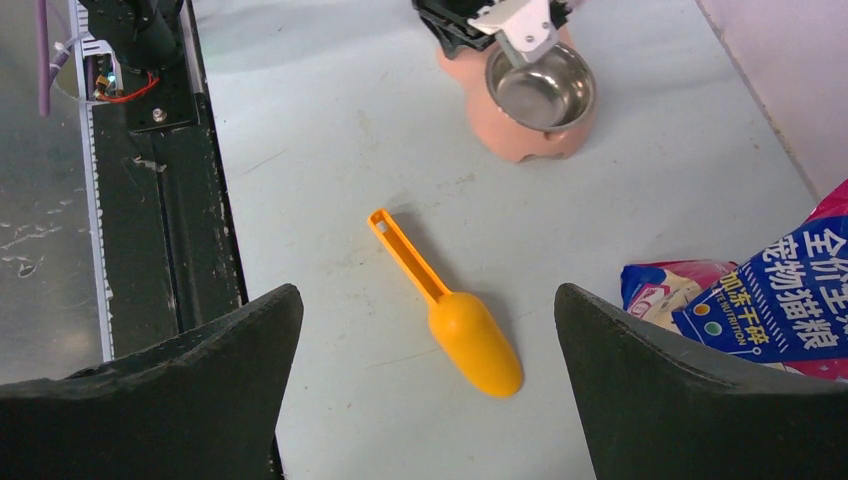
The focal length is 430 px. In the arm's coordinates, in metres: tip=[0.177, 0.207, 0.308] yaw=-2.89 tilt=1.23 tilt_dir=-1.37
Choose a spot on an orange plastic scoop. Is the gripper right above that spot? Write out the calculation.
Orange plastic scoop: at (470, 345)
Spot straight below the gripper: (393, 358)
Offset right in the picture ≈ 0.073 m
Offset up in the picture ≈ 0.010 m
Picture right, in the arm's axes = (cos(yaw), sin(yaw)) = (cos(-2.89), sin(-2.89)) = (-0.969, -0.249)
Picture up, in the arm's axes = (-sin(yaw), cos(yaw)) = (0.249, -0.969)
Move = offset right * picture right + offset up * picture up = 0.073 * (-0.969, -0.249) + 0.010 * (0.249, -0.969) = (-0.068, -0.028) m
Goal = tip + move = (0.177, 0.207) + (-0.068, -0.028) = (0.109, 0.179) m
Length of the move = sqrt((-0.068)^2 + (-0.028)^2) = 0.074 m
Lined up (within 0.02 m)? 0.074 >= 0.02, so no
